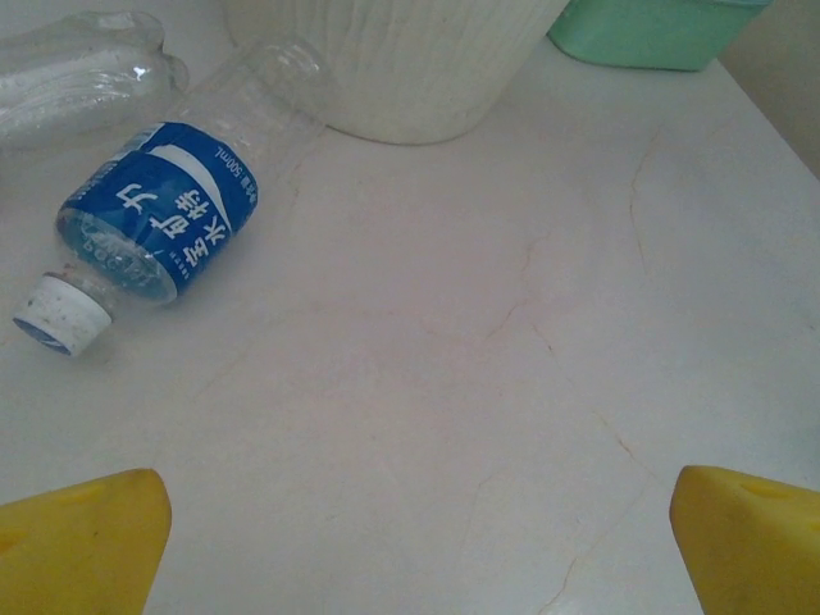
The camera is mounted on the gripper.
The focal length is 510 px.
Q: Tell me how far into the scene the blue-labelled bottle at (144, 227) sits, measured from the camera. Roughly is fine.
A: 20 centimeters
Q: I'm about to grab the blue-labelled bottle at (144, 227). How wide is it? Roughly is fine.
A: 6 centimeters
